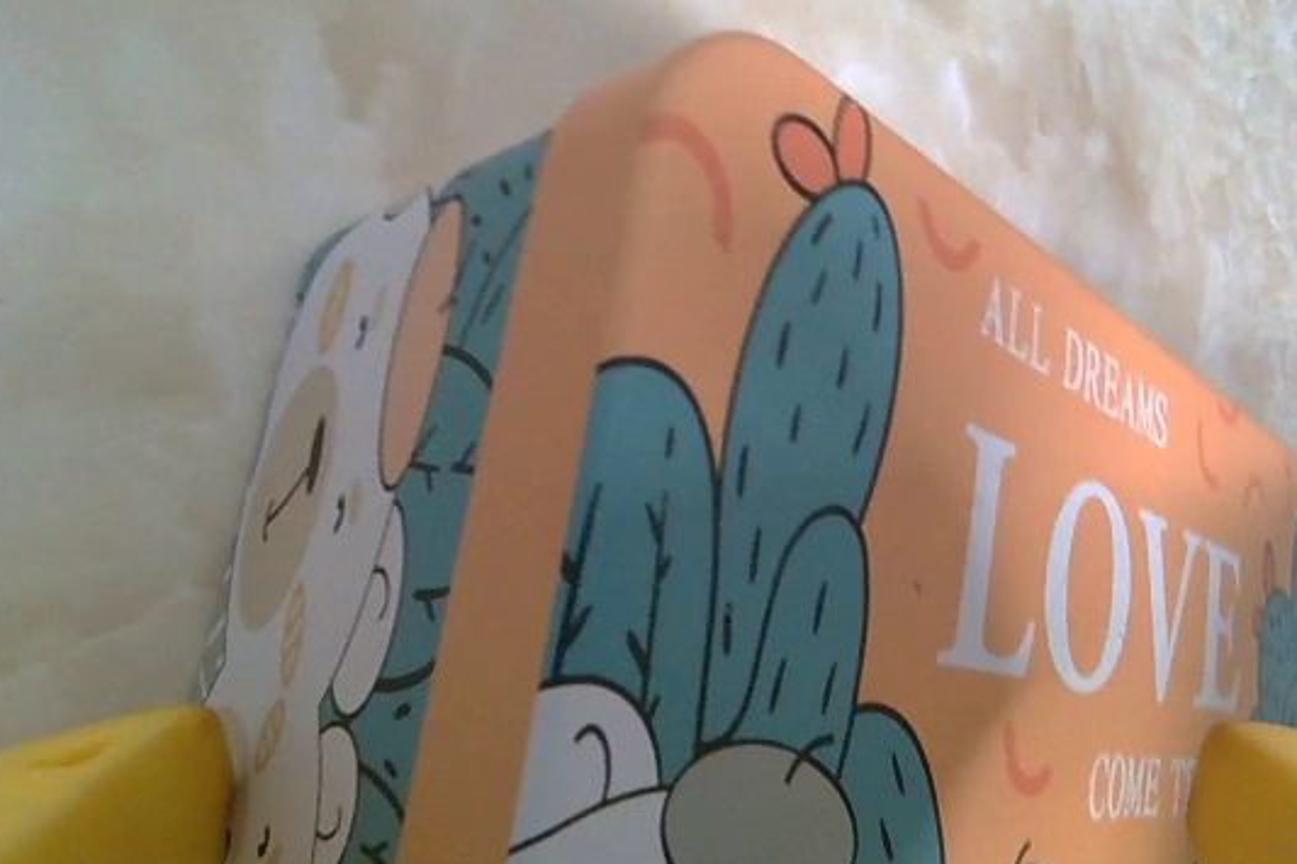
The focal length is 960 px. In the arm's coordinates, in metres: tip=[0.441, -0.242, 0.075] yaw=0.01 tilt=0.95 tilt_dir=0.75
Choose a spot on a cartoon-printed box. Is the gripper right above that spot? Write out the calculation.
Cartoon-printed box: at (758, 592)
Spot straight below the gripper: (714, 766)
Offset right in the picture ≈ -0.015 m (measured parallel to the ground, though from here the point appears right of the landing spot)
Offset up in the picture ≈ 0.018 m
Picture right, in the arm's axes = (cos(yaw), sin(yaw)) = (cos(0.01), sin(0.01)) = (1.000, 0.010)
Picture up, in the arm's axes = (-sin(yaw), cos(yaw)) = (-0.010, 1.000)
Move = offset right * picture right + offset up * picture up = -0.015 * (1.000, 0.010) + 0.018 * (-0.010, 1.000) = (-0.015, 0.018) m
Target = tip + move = (0.441, -0.242) + (-0.015, 0.018) = (0.426, -0.224) m
Distance to move = sqrt((-0.015)^2 + 0.018^2) = 0.023 m
Lined up (within 0.02 m)? 0.023 >= 0.02, so no
